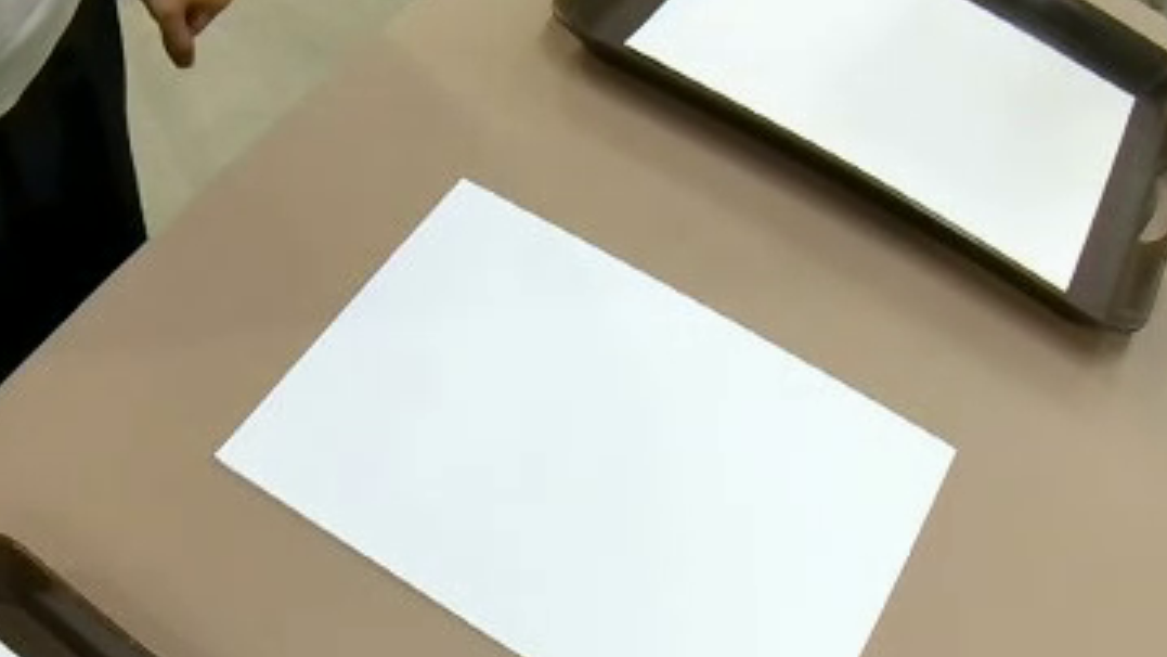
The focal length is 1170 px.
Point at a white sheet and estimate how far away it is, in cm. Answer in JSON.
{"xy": [655, 502], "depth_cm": 54.5}
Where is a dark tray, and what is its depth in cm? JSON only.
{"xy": [606, 4], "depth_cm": 68.2}
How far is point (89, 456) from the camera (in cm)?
54.1
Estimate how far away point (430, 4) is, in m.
0.694
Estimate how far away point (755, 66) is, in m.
0.675
